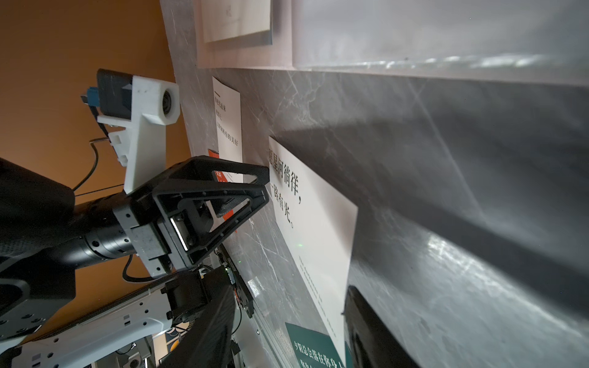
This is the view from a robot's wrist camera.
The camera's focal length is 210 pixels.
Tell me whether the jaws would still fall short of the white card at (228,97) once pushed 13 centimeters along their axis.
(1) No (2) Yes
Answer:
2
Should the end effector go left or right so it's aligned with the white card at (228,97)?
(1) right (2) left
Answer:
2
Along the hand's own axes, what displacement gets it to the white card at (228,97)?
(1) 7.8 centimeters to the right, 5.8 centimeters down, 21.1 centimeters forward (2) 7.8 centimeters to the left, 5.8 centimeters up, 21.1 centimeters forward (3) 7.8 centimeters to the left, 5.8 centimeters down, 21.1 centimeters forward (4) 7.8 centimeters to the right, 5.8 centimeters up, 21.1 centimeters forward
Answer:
2
